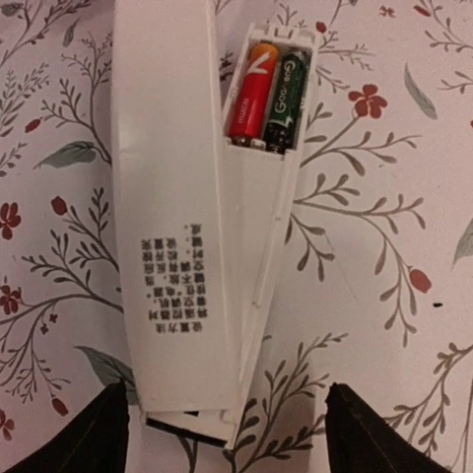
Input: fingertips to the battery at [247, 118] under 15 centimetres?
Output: yes
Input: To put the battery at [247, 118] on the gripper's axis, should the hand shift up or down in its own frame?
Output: up
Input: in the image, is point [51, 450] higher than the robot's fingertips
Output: no
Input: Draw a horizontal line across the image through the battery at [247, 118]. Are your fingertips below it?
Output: yes
